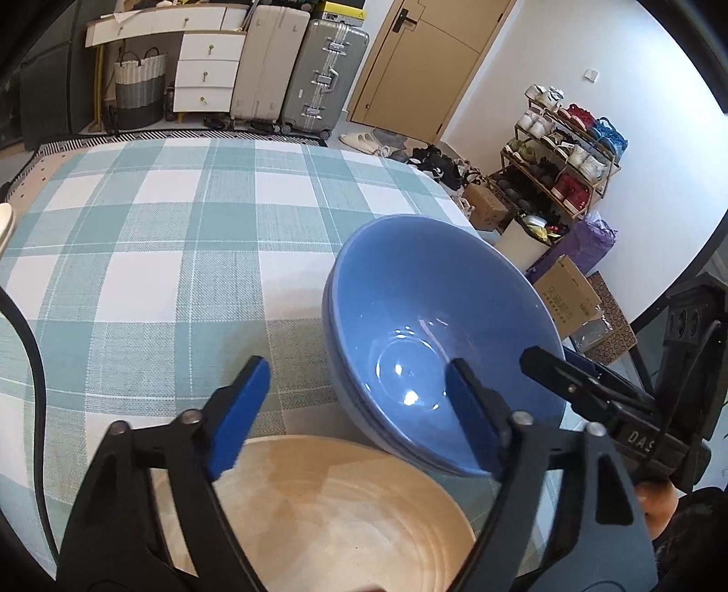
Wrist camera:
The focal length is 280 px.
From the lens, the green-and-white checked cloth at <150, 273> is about 24.0 cm away.
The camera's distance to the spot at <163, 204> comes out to 30.3 cm.
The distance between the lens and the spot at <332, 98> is 169.2 cm.
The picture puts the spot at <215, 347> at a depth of 22.6 cm.
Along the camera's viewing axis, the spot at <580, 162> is 125.1 cm out.
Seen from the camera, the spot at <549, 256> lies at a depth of 152.2 cm.
